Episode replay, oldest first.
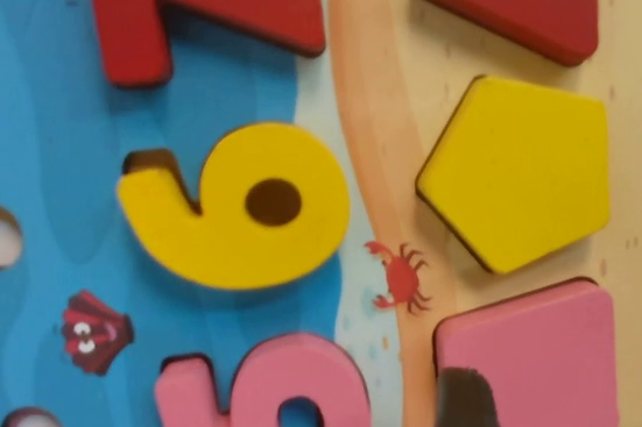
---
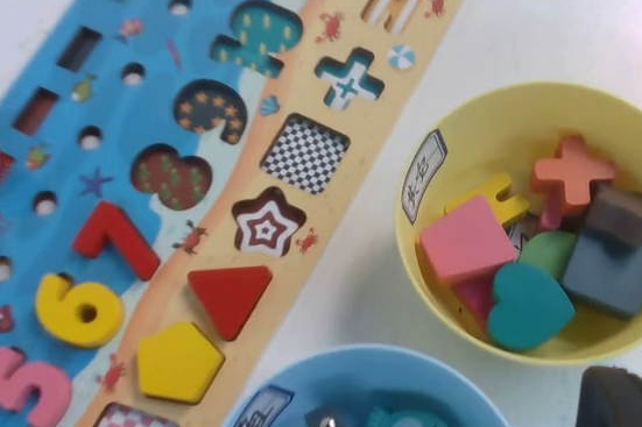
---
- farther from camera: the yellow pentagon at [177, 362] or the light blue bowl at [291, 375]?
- the yellow pentagon
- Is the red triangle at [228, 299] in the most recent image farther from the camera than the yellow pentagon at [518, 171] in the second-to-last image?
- yes
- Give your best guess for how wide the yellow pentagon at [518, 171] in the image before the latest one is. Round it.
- 3 cm
